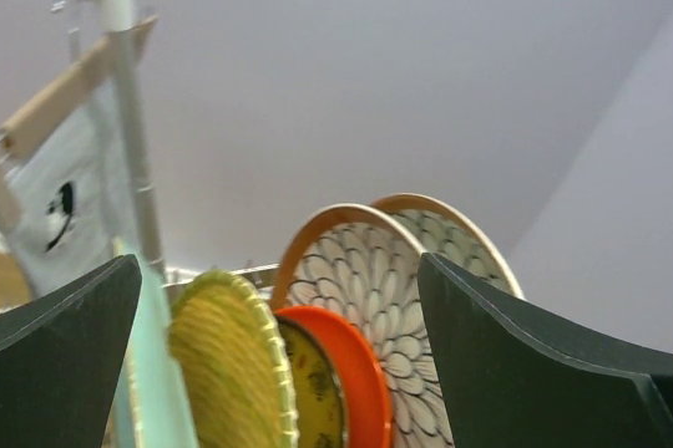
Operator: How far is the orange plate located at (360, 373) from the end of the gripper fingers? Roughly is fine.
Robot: 19 cm
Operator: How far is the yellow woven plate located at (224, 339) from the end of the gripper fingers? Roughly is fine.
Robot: 17 cm
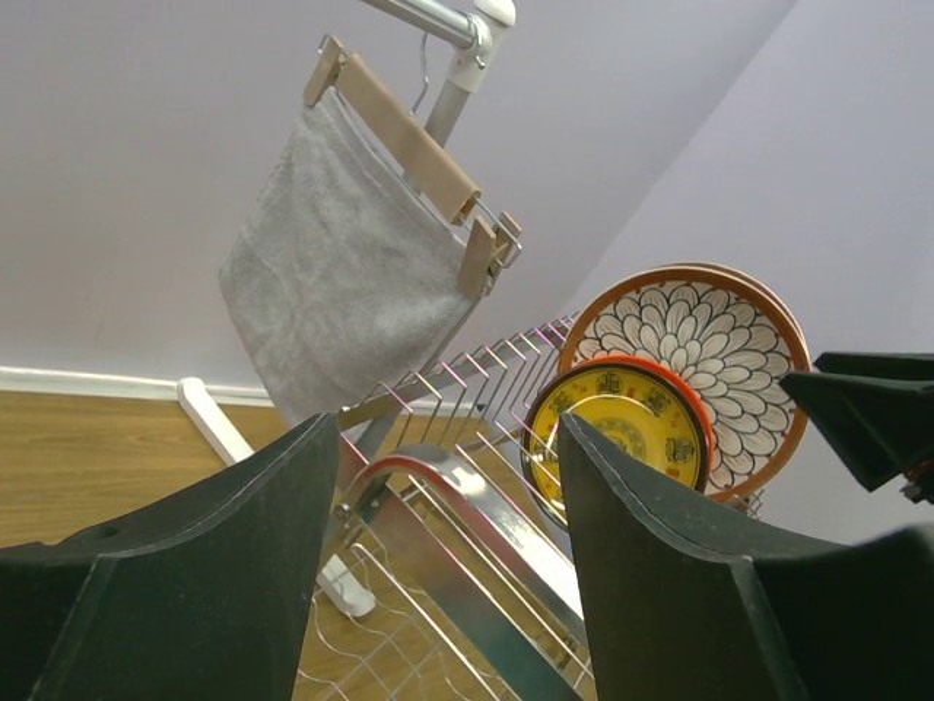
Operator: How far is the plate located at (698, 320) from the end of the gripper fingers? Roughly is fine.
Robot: 41 cm
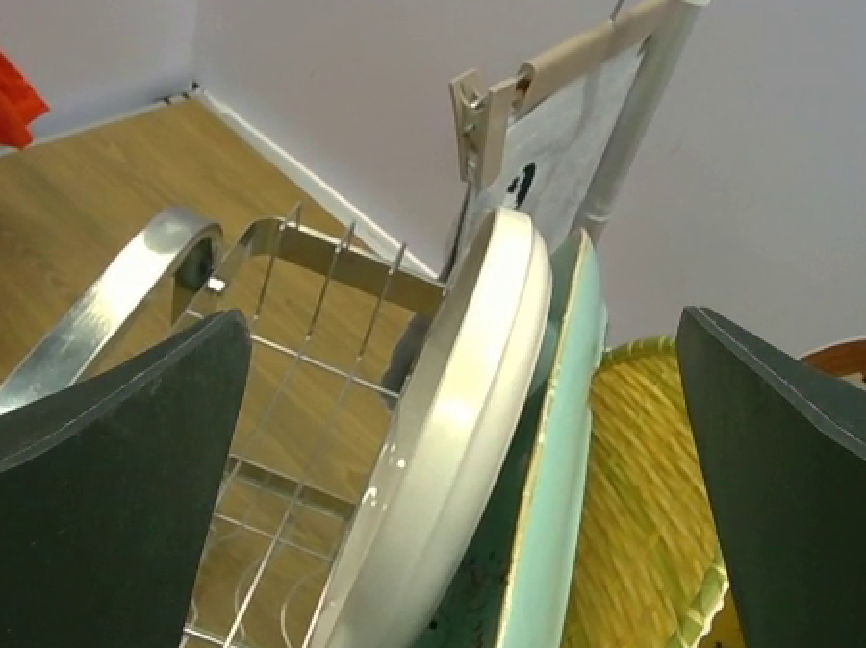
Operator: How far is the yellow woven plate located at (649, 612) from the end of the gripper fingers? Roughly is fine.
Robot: 16 cm
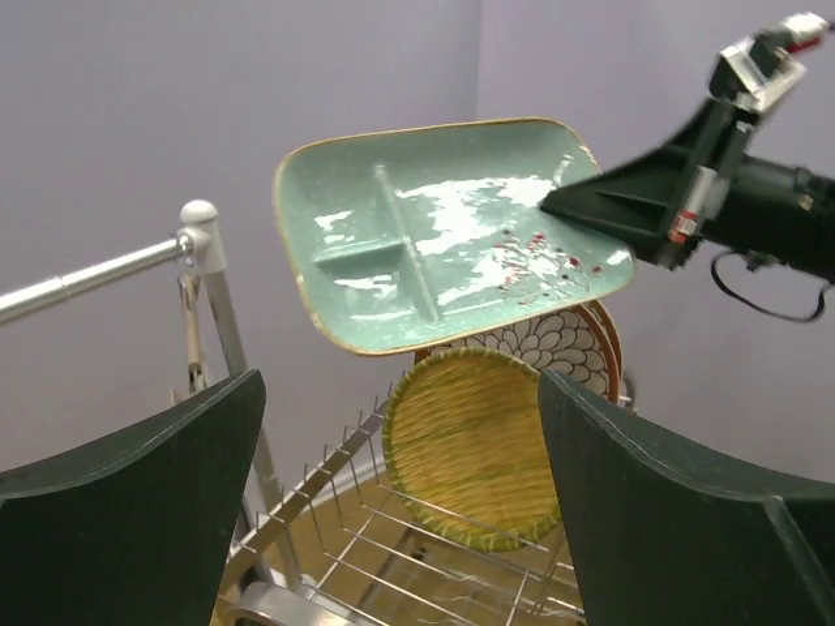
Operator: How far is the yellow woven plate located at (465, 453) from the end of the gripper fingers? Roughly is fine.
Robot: 32 cm
